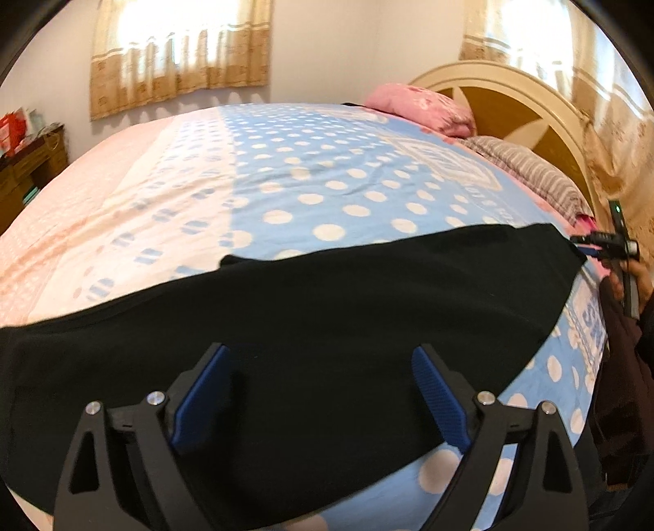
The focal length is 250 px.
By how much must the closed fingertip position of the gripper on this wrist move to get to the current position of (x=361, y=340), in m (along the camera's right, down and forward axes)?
(0.026, 0.002, 0.016)

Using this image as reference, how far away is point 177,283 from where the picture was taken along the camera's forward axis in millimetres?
146

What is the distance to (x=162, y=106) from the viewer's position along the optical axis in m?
1.35

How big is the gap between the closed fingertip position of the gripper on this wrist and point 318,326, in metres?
0.02

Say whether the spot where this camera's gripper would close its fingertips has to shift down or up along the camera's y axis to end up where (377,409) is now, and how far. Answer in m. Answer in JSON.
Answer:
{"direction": "down", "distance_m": 0.034}

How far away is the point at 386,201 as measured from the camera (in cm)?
30.3

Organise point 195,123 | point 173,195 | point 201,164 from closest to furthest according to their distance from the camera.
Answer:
point 173,195, point 201,164, point 195,123

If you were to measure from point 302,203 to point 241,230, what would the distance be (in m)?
0.08

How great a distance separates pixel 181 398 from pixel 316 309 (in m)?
0.10

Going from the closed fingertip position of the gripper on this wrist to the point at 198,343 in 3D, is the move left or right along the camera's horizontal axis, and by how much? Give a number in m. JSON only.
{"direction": "left", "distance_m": 0.069}

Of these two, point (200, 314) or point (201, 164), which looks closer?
point (200, 314)

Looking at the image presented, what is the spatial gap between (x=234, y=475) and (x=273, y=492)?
0.02m

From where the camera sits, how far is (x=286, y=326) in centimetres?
14.6

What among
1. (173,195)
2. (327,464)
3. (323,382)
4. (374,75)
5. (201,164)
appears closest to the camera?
(327,464)

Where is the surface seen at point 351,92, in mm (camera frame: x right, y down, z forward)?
(303, -1731, 1829)

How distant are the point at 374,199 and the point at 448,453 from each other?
0.28 metres

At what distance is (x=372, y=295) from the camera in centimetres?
16.7

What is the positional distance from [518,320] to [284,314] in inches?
7.91

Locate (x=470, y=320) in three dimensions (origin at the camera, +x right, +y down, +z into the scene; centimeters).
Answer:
(11.7, 3.1, 16.6)

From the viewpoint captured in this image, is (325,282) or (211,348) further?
(325,282)

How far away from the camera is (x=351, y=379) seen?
129 millimetres

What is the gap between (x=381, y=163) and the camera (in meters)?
0.41

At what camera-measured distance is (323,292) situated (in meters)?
0.16

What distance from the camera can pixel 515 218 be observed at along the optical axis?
35.5 cm

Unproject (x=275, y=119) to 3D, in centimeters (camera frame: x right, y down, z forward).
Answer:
(-14.0, -51.7, 67.9)

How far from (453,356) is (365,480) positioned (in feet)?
0.32

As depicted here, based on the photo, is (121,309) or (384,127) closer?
(121,309)
